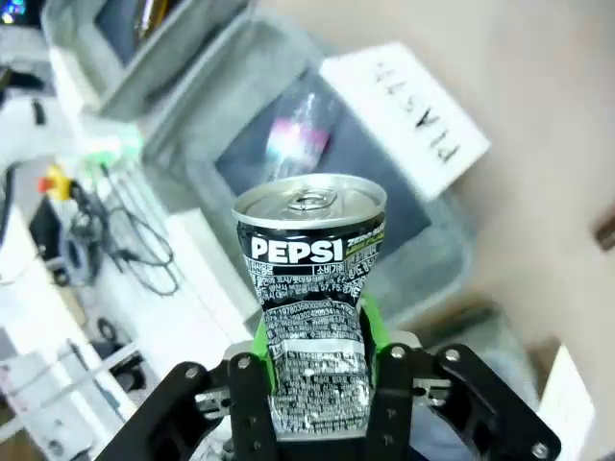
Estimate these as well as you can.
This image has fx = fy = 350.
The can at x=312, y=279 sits 11.8 centimeters from the camera.
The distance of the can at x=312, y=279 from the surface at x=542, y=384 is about 30.0 centimeters.
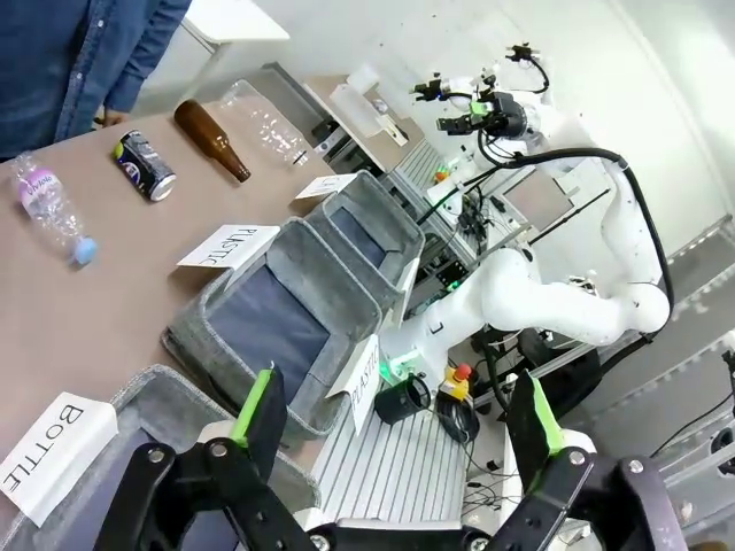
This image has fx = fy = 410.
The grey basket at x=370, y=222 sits 93.3 centimeters from the camera.
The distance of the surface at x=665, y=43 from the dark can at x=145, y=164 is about 332.1 centimeters.
